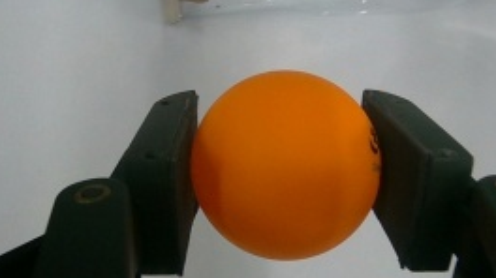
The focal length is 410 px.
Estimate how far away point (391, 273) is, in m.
0.253
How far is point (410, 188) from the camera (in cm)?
8.0
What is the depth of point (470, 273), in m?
0.072
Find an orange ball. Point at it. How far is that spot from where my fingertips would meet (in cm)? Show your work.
Where the fingertips would meet: pixel (283, 157), depth ≈ 11.2 cm
Orange ball: pixel (286, 162), depth ≈ 8.5 cm
Forward = object depth − fingertip depth = 8.5 − 11.2 = -2.7 cm
Right of the fingertips ≈ -0.1 cm
Down from the fingertips ≈ 0.0 cm
Straight-line distance = √(forward² + right² + down²) = √((-2.7)² + (-0.1)² + 0.0²) = 2.7 cm
